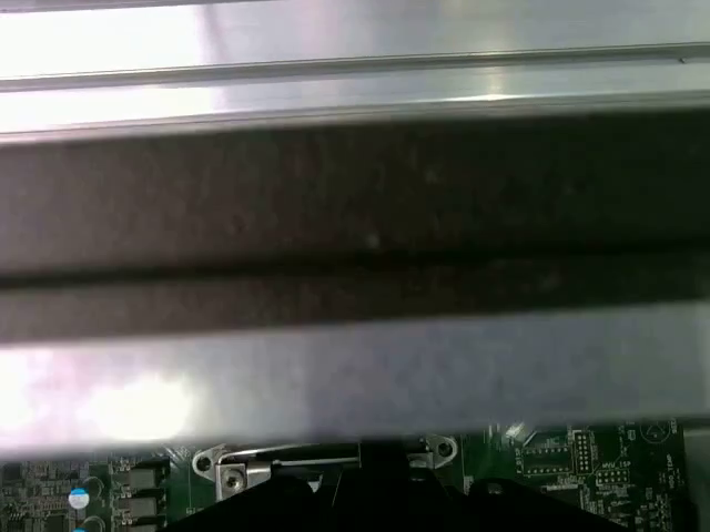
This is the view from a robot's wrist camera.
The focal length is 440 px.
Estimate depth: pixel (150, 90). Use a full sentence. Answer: Pixel (150, 90) is at a depth of 20.1 centimetres.
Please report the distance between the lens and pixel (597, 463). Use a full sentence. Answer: The distance from the camera to pixel (597, 463) is 17.3 centimetres.
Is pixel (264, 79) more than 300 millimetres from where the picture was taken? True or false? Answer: false
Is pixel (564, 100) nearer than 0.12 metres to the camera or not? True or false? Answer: false
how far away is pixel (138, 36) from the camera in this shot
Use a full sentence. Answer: Seen from the camera, pixel (138, 36) lies at a depth of 20.1 centimetres.
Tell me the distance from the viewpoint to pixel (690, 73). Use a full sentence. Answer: Along the camera's viewing axis, pixel (690, 73) is 20.2 centimetres out.
